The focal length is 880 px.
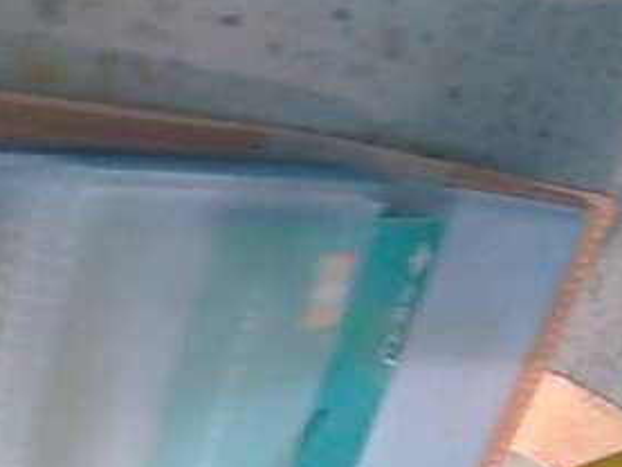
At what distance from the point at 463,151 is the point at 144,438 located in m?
0.08

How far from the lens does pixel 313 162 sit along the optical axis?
12.1cm

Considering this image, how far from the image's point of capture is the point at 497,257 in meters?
0.16

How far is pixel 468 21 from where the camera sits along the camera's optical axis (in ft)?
0.47

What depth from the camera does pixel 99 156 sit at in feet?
0.29

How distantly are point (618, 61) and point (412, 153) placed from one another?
7.8 centimetres

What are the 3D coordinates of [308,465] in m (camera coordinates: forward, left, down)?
(0.133, 0.000, 0.036)

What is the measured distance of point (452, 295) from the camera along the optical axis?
149 millimetres

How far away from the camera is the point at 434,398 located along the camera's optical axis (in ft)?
0.52

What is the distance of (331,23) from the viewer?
4.68 inches

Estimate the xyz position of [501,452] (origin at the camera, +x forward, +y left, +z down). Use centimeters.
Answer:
(19.4, -4.1, 4.8)

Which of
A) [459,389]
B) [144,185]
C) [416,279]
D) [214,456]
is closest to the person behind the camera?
[144,185]

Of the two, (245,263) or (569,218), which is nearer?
(245,263)

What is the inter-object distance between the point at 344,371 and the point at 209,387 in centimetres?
2.9

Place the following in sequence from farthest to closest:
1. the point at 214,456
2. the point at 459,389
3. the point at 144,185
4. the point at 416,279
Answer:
1. the point at 459,389
2. the point at 416,279
3. the point at 214,456
4. the point at 144,185

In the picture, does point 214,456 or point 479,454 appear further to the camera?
point 479,454

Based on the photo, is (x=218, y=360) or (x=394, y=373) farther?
(x=394, y=373)

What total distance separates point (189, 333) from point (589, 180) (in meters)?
0.14

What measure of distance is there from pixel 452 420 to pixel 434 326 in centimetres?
2.9

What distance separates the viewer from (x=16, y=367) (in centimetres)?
8.6

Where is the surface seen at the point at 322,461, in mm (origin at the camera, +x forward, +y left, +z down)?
(136, -2, 36)

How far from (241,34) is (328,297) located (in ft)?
0.12

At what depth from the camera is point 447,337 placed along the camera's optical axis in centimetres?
15.4
